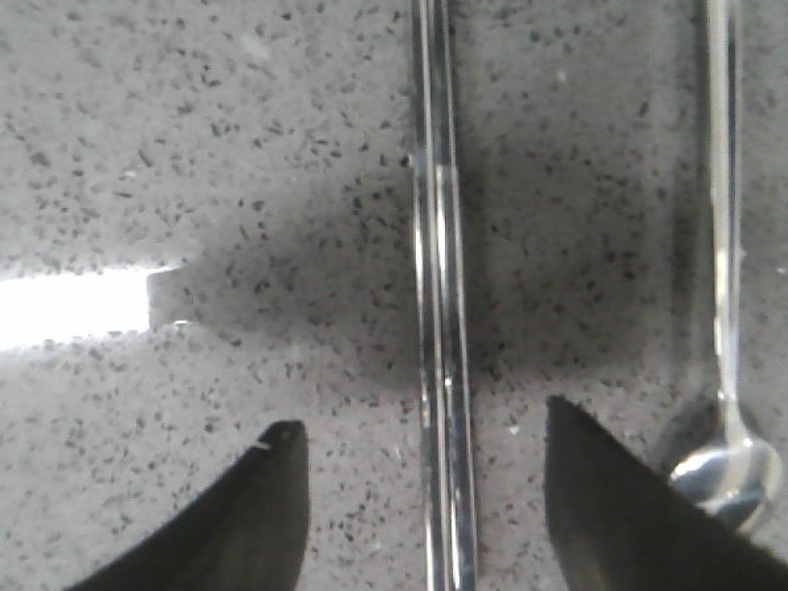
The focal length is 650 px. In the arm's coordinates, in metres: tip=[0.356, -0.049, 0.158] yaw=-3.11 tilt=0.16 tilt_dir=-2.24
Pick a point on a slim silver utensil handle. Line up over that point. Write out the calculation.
Slim silver utensil handle: pixel (731, 263)
Spot straight below the gripper: (414, 375)
Gap right in the picture ≈ 0.081 m
Gap up in the picture ≈ 0.024 m
Picture right, in the arm's axes = (cos(yaw), sin(yaw)) = (cos(-3.11), sin(-3.11)) = (-1.000, -0.032)
Picture up, in the arm's axes = (-sin(yaw), cos(yaw)) = (0.032, -1.000)
Move = gap right × picture right + gap up × picture up = 0.081 × (-1.000, -0.032) + 0.024 × (0.032, -1.000) = (-0.080, -0.027) m
Goal = tip + move = (0.356, -0.049) + (-0.080, -0.027) = (0.276, -0.076) m
Distance to move = √((-0.080)² + (-0.027)²) = 0.084 m
Lined up already (within 0.02 m)? 0.084 ≥ 0.02, so no
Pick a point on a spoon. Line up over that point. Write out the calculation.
Spoon: pixel (731, 476)
Spot straight below the gripper: (414, 375)
Gap right in the picture ≈ 0.085 m
Gap up in the picture ≈ -0.034 m
Picture right, in the arm's axes = (cos(yaw), sin(yaw)) = (cos(-3.11), sin(-3.11)) = (-1.000, -0.032)
Picture up, in the arm's axes = (-sin(yaw), cos(yaw)) = (0.032, -1.000)
Move = gap right × picture right + gap up × picture up = 0.085 × (-1.000, -0.032) + (-0.034) × (0.032, -1.000) = (-0.086, 0.031) m
Goal = tip + move = (0.356, -0.049) + (-0.086, 0.031) = (0.270, -0.018) m
Distance to move = √((-0.086)² + 0.031²) = 0.091 m
Lined up already (within 0.02 m)? 0.091 ≥ 0.02, so no
